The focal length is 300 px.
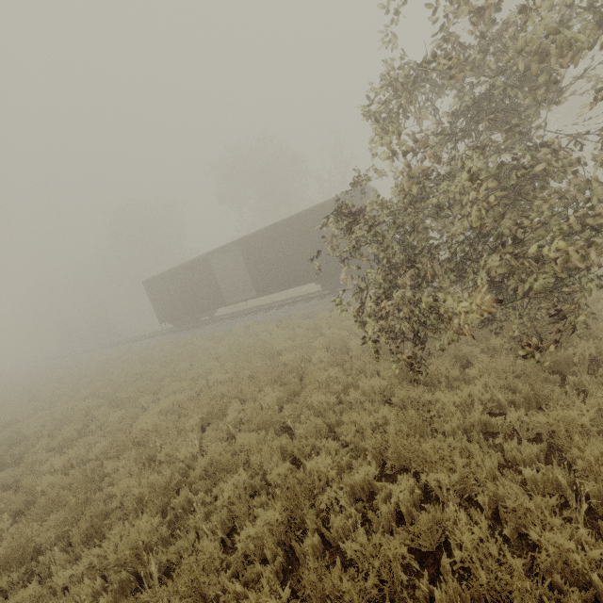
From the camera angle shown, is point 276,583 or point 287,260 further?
point 287,260

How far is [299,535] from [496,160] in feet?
21.1

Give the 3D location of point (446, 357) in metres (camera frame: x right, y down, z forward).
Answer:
(3.31, 1.28, 6.90)

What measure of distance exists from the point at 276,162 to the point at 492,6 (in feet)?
114

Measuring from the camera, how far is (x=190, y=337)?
68.4 feet

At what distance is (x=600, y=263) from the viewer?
477 centimetres

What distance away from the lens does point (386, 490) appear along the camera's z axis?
13.6 ft

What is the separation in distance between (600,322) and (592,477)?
13.8ft

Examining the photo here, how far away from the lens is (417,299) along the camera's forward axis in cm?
602

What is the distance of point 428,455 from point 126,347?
99.5 ft

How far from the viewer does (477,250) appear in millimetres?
5617

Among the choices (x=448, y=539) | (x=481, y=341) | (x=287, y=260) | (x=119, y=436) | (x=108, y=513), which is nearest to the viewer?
(x=448, y=539)

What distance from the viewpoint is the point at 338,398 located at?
7262 millimetres

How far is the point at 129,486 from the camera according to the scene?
581 cm

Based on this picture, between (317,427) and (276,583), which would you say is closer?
(276,583)

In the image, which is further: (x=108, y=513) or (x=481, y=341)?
(x=481, y=341)

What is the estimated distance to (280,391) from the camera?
8.34 m

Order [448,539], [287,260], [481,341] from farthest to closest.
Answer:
[287,260], [481,341], [448,539]

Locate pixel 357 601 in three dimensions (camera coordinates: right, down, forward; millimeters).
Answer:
(545, 2920, 2934)

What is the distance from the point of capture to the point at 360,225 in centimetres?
715
